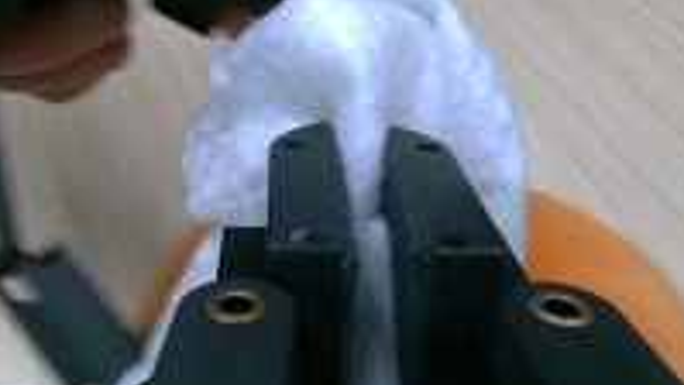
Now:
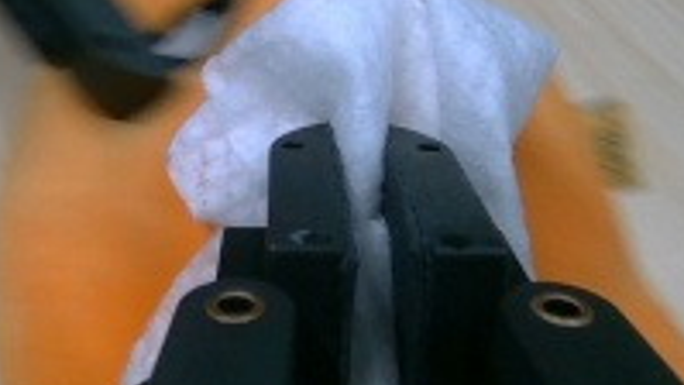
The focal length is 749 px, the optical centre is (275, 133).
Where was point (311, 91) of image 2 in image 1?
moved
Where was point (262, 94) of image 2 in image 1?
moved
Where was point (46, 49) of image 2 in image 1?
moved
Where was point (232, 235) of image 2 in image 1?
on the gripper
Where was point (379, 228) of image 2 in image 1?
moved
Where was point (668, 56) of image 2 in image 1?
out of view
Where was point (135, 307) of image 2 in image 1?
out of view
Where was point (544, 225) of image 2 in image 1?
out of view
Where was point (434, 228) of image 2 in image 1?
on the gripper
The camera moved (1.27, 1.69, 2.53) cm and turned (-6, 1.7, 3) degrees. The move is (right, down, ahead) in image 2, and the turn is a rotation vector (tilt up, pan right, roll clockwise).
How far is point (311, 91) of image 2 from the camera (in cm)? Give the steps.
In image 1: it moved, so can't triangulate
Estimated depth ≈ 11.0 cm
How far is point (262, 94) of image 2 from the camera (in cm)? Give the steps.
In image 1: it moved, so can't triangulate
Estimated depth ≈ 11.4 cm
